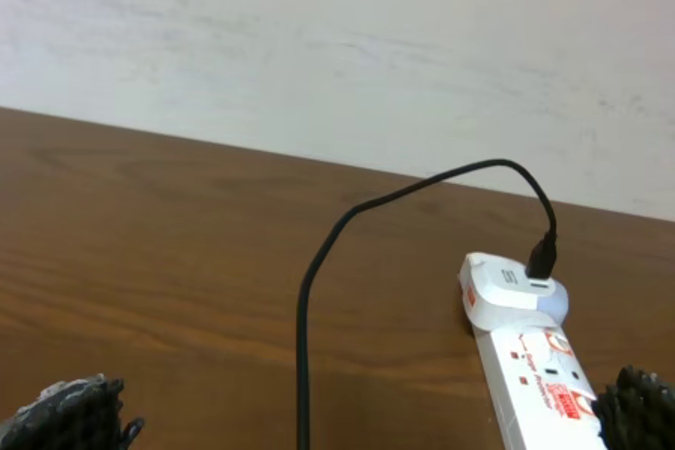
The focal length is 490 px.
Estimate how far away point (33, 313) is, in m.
0.32
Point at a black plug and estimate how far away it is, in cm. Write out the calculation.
Position in the image: (541, 261)
Opposite edges: (536, 278), (551, 232)
Size in the image = √((551 − 536)² + (278 − 232)²) = 48 px
Actual size ≈ 3.6 cm
Distance from the camera = focal length × actual size ÷ size in the image = 490 × 3.6 ÷ 48 = 36.8 cm
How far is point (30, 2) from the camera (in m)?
0.54
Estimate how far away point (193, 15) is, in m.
0.54
